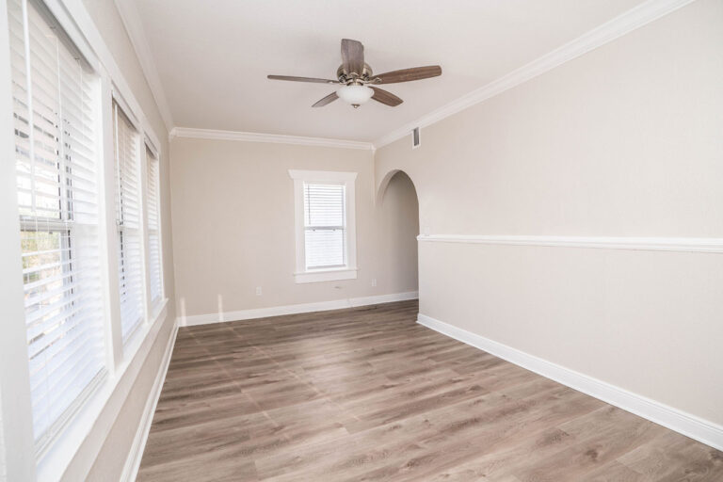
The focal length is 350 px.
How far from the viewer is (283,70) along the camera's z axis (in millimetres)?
2904

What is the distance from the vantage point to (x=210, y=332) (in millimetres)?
4258

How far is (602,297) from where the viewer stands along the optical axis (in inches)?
97.3

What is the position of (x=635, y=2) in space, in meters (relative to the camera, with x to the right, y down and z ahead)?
(1.66, -1.45, 2.11)

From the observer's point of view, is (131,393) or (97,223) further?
(131,393)

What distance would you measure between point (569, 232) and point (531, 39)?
146 cm

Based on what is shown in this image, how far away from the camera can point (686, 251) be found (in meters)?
2.04

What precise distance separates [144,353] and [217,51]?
2.15 meters

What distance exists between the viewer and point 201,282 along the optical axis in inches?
183

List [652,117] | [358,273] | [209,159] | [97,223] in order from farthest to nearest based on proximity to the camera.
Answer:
[358,273] > [209,159] > [652,117] > [97,223]

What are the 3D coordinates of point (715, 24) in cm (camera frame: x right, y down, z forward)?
(193, -118, 189)

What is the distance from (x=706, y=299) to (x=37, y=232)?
3.08m

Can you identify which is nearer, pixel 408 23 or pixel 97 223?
pixel 97 223

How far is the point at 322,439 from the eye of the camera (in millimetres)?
2076

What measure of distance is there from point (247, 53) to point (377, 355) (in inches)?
112

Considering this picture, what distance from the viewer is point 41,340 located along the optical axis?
1.00 metres

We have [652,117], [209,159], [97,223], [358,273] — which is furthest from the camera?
[358,273]

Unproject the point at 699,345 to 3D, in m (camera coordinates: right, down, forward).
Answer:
(1.94, 0.60, 2.00)

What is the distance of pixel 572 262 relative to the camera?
105 inches

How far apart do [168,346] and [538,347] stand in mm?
3446

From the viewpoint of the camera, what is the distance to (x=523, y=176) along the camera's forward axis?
119 inches

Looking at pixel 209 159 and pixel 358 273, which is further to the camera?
pixel 358 273

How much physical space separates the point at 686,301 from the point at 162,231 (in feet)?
13.9
